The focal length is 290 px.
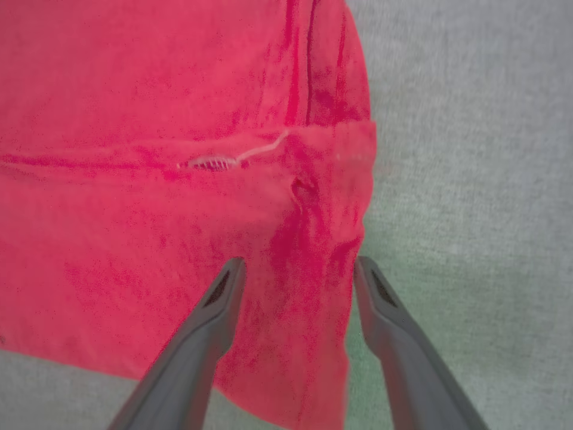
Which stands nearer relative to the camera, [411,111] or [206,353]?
[206,353]

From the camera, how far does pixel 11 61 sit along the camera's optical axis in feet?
0.473

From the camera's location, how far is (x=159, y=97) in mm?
137

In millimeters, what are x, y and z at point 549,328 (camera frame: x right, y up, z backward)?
(114, -49, -122)

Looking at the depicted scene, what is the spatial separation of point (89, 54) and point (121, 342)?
138mm

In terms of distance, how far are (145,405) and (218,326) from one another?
25mm

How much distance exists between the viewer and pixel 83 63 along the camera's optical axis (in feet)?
0.464

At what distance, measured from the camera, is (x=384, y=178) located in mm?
131

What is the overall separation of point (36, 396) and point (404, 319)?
0.180 meters

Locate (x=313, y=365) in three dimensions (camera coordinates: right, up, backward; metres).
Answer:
(0.011, -0.062, -0.120)

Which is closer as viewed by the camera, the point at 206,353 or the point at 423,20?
the point at 206,353

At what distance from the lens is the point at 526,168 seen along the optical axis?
129 millimetres

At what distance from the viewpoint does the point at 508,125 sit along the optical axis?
0.432 ft

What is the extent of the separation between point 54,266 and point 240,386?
10.0 centimetres

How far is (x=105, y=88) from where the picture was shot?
139 mm

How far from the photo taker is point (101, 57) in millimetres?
141

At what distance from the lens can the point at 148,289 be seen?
0.427 ft

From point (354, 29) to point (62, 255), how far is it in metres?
0.172

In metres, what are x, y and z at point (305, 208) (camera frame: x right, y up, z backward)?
(0.008, 0.002, -0.121)

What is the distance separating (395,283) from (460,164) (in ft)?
0.200

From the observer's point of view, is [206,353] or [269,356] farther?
[269,356]
